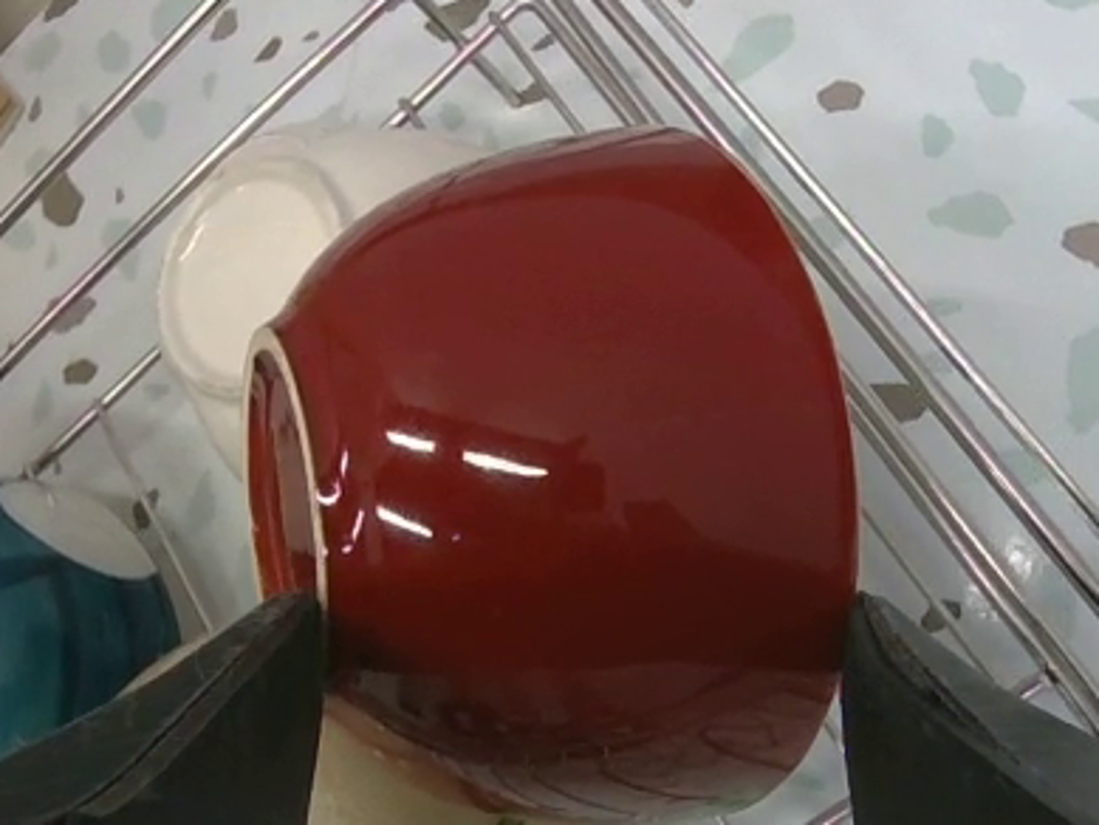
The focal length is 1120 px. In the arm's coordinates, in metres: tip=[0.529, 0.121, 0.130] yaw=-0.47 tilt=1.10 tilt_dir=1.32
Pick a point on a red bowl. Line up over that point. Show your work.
Red bowl: at (552, 473)
Going straight down, the gripper lands at: (579, 625)
Gap right in the image ~ 0.007 m, ignoring height (the point only appears left of the landing spot because of the viewpoint)
Gap up in the image ~ 0.016 m
Image right, in the arm's axes = (cos(yaw), sin(yaw)) = (cos(-0.47), sin(-0.47)) = (0.892, -0.453)
Image up, in the arm's axes = (-sin(yaw), cos(yaw)) = (0.453, 0.892)
Move = gap right * image right + gap up * image up = 0.007 * (0.892, -0.453) + 0.016 * (0.453, 0.892) = (0.013, 0.011) m
Goal = tip + move = (0.529, 0.121) + (0.013, 0.011) = (0.542, 0.132) m
Distance to move = sqrt(0.013**2 + 0.011**2) = 0.017 m
Already lined up (within 0.02 m)? 0.017 < 0.02, so yes
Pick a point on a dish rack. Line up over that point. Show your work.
Dish rack: at (978, 518)
Going straight down, the gripper lands at: (579, 625)
Gap right in the image ~ 0.043 m
Gap up in the image ~ 0.028 m
Image right, in the arm's axes = (cos(yaw), sin(yaw)) = (cos(-0.47), sin(-0.47)) = (0.892, -0.453)
Image up, in the arm's axes = (-sin(yaw), cos(yaw)) = (0.453, 0.892)
Move = gap right * image right + gap up * image up = 0.043 * (0.892, -0.453) + 0.028 * (0.453, 0.892) = (0.051, 0.005) m
Goal = tip + move = (0.529, 0.121) + (0.051, 0.005) = (0.580, 0.126) m
Distance to move = sqrt(0.051**2 + 0.005**2) = 0.051 m
Already lined up (within 0.02 m)? 0.051 >= 0.02, so no
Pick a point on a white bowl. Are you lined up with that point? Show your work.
White bowl: at (275, 204)
Going straight down, the gripper lands at: (579, 625)
Gap right in the image ~ -0.088 m
Gap up in the image ~ 0.093 m
Image right, in the arm's axes = (cos(yaw), sin(yaw)) = (cos(-0.47), sin(-0.47)) = (0.892, -0.453)
Image up, in the arm's axes = (-sin(yaw), cos(yaw)) = (0.453, 0.892)
Move = gap right * image right + gap up * image up = -0.088 * (0.892, -0.453) + 0.093 * (0.453, 0.892) = (-0.036, 0.123) m
Goal = tip + move = (0.529, 0.121) + (-0.036, 0.123) = (0.493, 0.244) m
Distance to move = sqrt((-0.036)**2 + 0.123**2) = 0.128 m
Lined up (within 0.02 m)? 0.128 >= 0.02, so no
